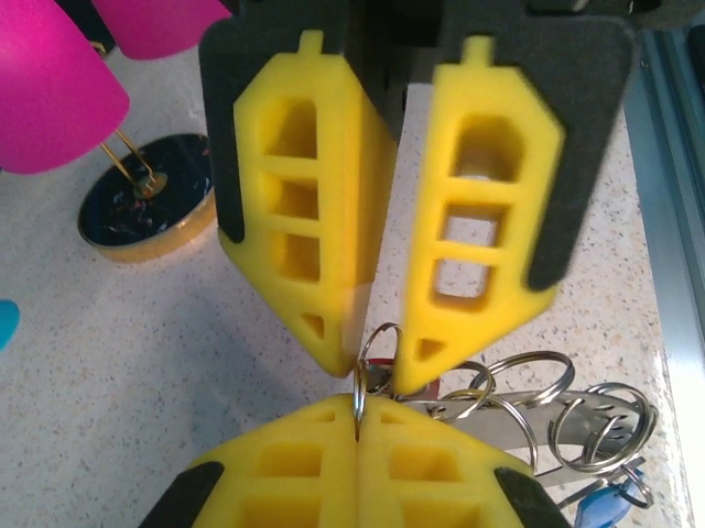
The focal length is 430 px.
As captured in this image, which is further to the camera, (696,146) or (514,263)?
(696,146)

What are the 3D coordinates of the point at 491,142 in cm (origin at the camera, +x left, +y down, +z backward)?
(-2.4, -2.0, -7.2)

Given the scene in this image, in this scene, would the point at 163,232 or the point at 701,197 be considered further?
the point at 163,232

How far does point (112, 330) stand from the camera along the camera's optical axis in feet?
1.126

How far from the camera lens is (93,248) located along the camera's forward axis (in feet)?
1.343

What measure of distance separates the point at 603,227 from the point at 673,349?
0.090m

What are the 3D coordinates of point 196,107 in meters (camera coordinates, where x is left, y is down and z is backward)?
(0.189, -0.189, -0.517)

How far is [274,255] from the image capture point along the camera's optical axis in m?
0.084

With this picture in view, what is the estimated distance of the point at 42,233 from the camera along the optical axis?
0.443 metres

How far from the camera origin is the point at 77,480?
0.908ft

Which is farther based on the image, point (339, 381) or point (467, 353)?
point (339, 381)

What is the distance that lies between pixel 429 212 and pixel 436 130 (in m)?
0.013

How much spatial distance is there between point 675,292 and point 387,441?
10.39 inches

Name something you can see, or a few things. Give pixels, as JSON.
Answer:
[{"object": "flat blade", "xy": [573, 416]}, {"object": "thin silver split ring", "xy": [382, 327]}]

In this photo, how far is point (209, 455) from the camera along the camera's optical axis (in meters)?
0.067

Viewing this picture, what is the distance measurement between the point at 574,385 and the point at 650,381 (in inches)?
1.51

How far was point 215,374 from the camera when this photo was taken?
0.977 ft

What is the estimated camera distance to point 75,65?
0.221 meters
